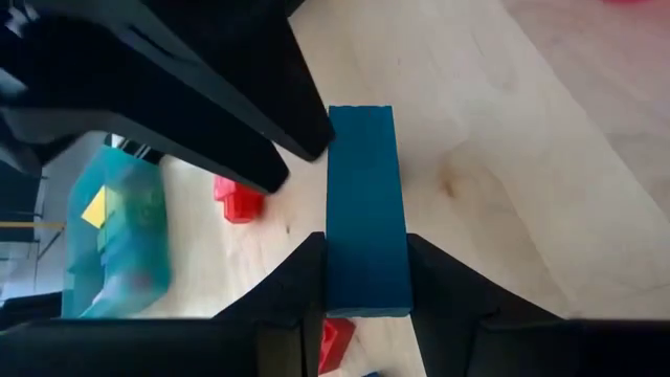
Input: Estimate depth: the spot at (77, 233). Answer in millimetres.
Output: 429
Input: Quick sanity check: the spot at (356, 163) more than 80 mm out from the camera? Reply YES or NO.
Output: YES
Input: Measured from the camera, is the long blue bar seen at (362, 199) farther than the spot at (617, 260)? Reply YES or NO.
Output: NO
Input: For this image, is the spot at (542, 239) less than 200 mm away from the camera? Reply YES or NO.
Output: YES
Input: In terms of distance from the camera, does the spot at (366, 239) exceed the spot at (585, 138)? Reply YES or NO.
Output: NO
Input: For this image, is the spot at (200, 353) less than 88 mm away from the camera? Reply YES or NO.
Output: YES
